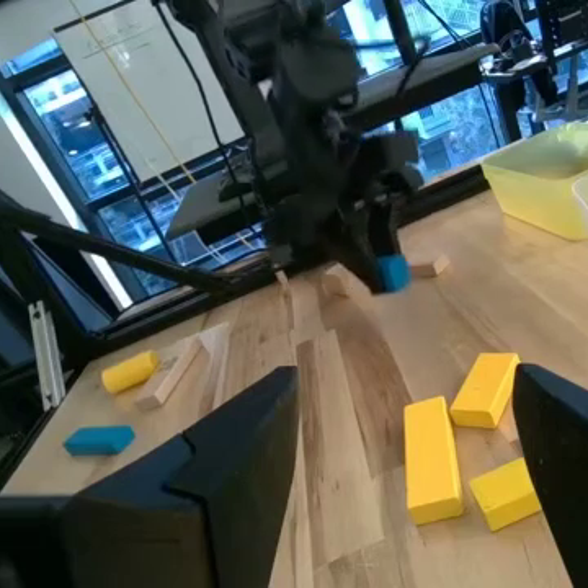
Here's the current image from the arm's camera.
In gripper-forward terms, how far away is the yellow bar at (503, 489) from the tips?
12.2 centimeters.

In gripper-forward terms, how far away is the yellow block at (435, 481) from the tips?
14.7 centimeters.

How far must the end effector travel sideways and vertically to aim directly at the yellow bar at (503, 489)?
Right: 6.1 centimeters, then down: 13.2 centimeters.

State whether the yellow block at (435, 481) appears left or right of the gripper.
Right.

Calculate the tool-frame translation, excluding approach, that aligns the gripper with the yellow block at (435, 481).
Right: 3.0 centimeters, then down: 14.7 centimeters.

